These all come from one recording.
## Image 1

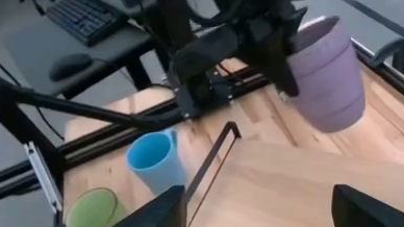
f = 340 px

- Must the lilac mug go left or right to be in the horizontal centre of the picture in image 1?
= left
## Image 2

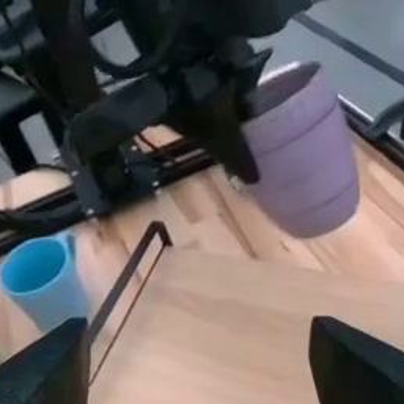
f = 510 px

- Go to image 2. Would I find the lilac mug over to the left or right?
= right
